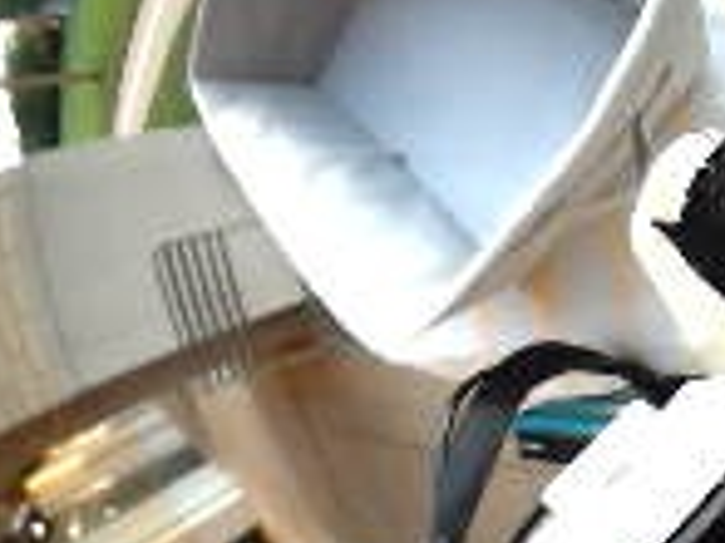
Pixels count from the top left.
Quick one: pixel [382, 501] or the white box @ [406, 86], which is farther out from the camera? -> The more distant is pixel [382, 501].
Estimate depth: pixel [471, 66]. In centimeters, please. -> Its depth is about 28.2 centimeters.
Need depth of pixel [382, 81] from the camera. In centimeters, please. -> Depth: 35.8 centimeters.
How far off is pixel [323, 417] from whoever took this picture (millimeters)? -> It's roughly 2492 millimeters from the lens.
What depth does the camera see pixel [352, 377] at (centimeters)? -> Roughly 206.1 centimeters from the viewpoint.
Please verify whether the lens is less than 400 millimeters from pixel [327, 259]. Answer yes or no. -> Yes
